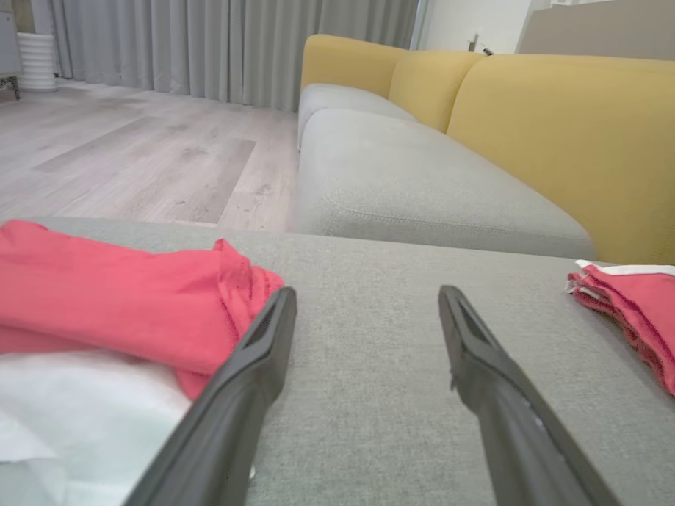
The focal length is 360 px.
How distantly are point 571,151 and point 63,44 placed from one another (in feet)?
12.86

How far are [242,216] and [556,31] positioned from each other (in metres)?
1.42

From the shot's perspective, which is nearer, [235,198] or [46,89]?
[235,198]

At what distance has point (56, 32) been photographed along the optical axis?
10.018 ft

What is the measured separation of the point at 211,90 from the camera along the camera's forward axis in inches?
132.69

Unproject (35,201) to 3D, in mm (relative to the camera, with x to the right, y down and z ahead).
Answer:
(-945, -161, 1171)

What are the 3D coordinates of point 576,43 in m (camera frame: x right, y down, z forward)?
(0.871, -0.769, 1.247)

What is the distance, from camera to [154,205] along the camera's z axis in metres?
1.26

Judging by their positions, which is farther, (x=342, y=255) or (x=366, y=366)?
(x=342, y=255)

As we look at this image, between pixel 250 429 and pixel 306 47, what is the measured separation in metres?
3.08

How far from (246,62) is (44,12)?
1.55 meters

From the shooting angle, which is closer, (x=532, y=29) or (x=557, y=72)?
(x=557, y=72)

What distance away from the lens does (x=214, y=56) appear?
324.1 centimetres

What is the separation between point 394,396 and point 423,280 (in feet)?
0.46

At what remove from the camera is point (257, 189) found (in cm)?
153.3

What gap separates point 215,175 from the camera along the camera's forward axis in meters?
1.62

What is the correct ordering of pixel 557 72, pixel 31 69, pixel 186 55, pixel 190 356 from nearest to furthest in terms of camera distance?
1. pixel 190 356
2. pixel 557 72
3. pixel 31 69
4. pixel 186 55

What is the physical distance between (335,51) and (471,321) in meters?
2.93

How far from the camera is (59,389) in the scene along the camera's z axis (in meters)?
0.15

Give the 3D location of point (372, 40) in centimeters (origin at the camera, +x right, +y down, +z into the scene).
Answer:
(32.2, -192.0, 326.7)

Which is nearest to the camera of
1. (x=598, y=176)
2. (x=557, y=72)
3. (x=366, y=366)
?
(x=366, y=366)

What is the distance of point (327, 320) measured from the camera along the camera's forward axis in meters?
0.25

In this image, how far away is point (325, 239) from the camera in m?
0.39
